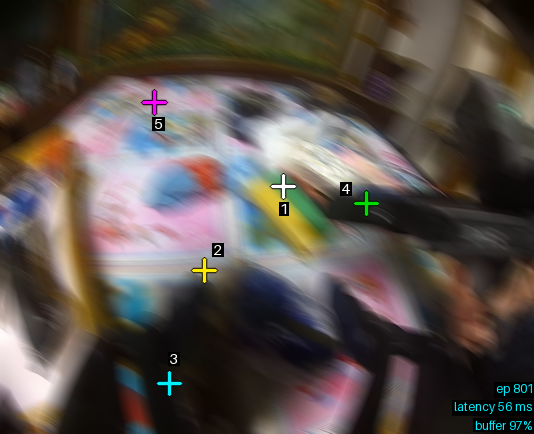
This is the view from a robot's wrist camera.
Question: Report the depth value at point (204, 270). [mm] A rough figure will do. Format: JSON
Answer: {"answer_mm": 146}

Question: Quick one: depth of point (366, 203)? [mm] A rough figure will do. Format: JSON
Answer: {"answer_mm": 106}

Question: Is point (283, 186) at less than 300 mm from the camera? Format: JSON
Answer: {"answer": true}

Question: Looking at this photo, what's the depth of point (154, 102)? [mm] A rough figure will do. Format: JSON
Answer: {"answer_mm": 331}

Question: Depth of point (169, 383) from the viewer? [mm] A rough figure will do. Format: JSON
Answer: {"answer_mm": 45}

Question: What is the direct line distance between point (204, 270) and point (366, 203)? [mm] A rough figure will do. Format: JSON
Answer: {"answer_mm": 120}

